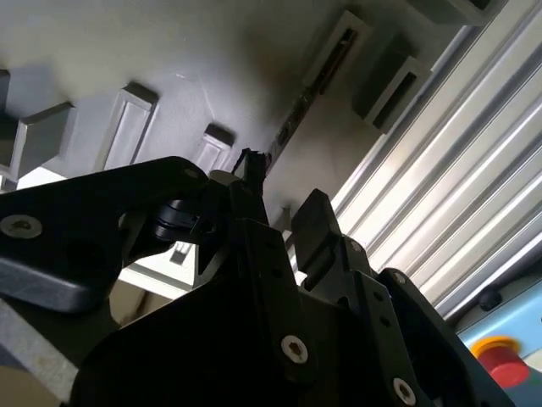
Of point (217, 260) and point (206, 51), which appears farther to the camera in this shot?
point (206, 51)

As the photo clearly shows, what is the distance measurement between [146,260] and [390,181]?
0.182 meters

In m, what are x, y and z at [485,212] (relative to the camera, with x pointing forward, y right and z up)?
(0.227, 0.148, -0.007)

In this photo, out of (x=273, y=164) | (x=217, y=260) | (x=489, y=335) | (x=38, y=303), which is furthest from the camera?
(x=489, y=335)

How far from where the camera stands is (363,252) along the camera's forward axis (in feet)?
0.388

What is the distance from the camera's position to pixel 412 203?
22.4cm

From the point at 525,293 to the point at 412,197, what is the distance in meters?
0.106

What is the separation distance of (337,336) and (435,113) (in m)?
0.164

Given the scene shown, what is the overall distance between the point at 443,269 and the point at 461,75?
14.1 cm

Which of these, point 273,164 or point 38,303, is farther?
point 273,164

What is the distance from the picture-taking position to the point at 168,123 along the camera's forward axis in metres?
0.188

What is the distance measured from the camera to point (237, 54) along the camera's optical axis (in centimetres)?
17.1

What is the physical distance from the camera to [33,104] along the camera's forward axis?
0.183 meters

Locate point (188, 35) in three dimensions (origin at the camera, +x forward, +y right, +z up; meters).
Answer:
(0.167, -0.041, 0.084)

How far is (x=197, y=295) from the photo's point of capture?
7.6 cm

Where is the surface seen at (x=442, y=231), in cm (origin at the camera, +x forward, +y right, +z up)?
(23.6, 12.2, -2.1)

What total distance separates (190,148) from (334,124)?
84 mm

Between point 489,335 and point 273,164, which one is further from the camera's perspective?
point 489,335

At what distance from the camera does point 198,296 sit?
0.249ft

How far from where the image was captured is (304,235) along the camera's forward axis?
139 mm

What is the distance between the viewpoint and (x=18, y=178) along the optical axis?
165 mm

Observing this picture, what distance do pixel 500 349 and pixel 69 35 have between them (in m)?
0.334

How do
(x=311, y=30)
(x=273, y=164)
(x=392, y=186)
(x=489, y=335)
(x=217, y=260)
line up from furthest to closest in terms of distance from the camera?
1. (x=489, y=335)
2. (x=392, y=186)
3. (x=273, y=164)
4. (x=311, y=30)
5. (x=217, y=260)
